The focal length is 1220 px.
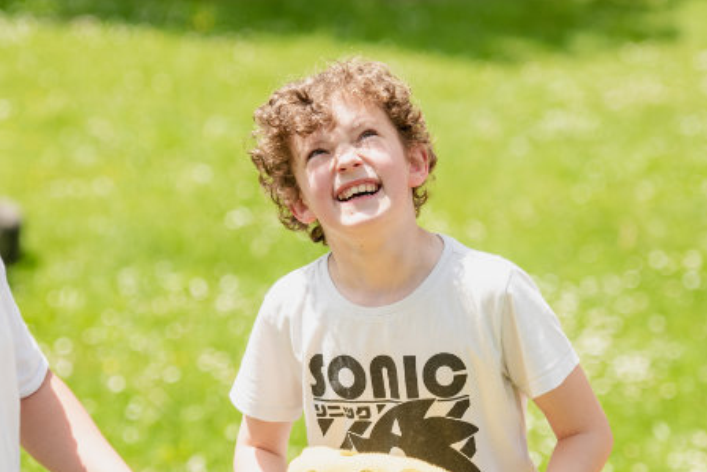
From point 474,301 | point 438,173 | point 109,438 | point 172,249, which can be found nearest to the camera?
point 474,301

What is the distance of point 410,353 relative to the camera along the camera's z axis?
2217mm

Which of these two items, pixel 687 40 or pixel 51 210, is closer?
pixel 51 210

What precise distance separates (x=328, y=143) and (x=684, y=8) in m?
12.9

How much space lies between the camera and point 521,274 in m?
2.22

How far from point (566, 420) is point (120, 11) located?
11487 millimetres

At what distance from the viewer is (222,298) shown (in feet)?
21.9

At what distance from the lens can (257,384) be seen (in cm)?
239

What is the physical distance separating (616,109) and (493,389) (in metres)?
8.73

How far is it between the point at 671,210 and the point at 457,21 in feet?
19.1

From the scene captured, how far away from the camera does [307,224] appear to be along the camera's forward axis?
2.53 metres

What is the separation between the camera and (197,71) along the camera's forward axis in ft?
35.8

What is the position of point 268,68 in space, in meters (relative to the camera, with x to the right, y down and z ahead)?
(-0.77, -1.51, 11.06)

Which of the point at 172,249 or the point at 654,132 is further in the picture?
the point at 654,132

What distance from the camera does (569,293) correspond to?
6918 mm

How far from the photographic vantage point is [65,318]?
633cm

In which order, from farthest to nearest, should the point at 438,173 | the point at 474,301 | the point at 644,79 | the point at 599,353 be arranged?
the point at 644,79
the point at 438,173
the point at 599,353
the point at 474,301

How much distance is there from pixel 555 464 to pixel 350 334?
0.43 m

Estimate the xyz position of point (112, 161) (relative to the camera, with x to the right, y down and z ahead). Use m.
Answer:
(-1.74, -0.54, 8.80)

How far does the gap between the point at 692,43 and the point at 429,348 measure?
11468 millimetres

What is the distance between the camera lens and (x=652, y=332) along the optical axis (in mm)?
6426

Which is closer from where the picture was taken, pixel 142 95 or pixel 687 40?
pixel 142 95

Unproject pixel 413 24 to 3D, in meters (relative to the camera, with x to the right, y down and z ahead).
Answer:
(0.64, -2.26, 13.19)
